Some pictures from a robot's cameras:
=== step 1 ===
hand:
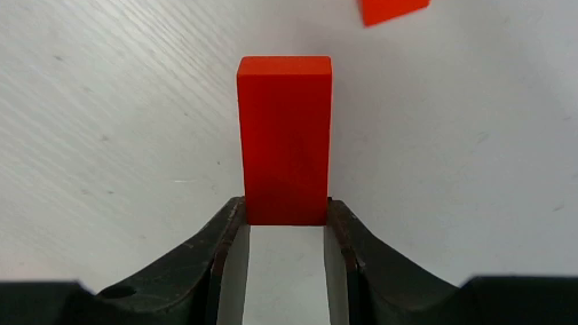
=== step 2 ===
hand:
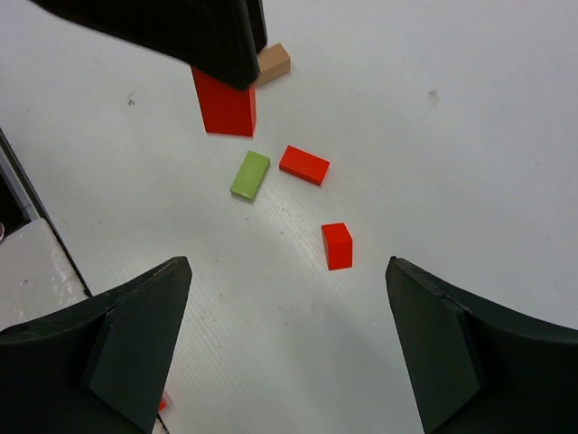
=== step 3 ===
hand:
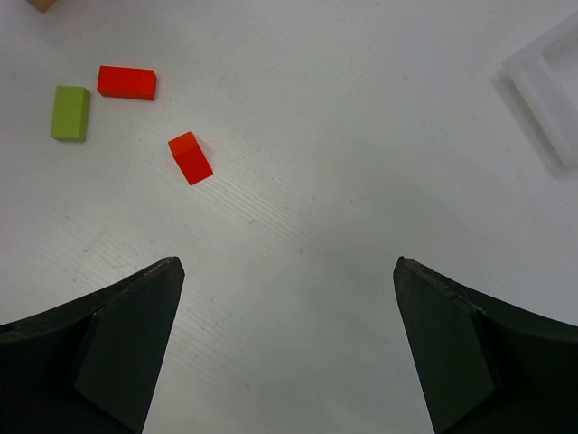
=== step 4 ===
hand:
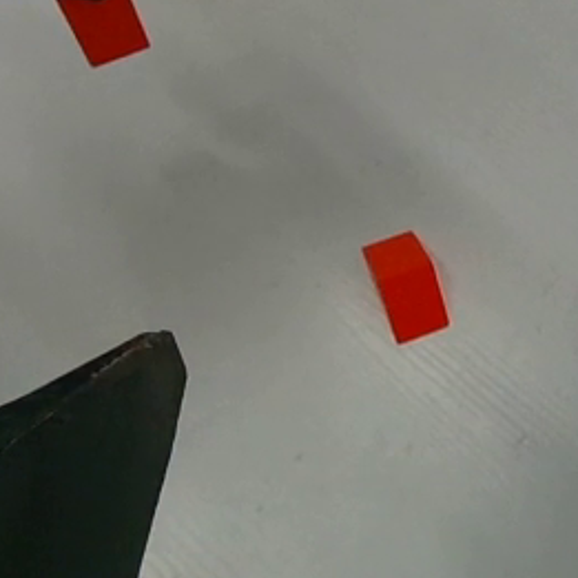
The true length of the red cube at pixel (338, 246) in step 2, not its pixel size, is 4.7 cm.
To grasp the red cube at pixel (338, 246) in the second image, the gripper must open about 2.8 cm.
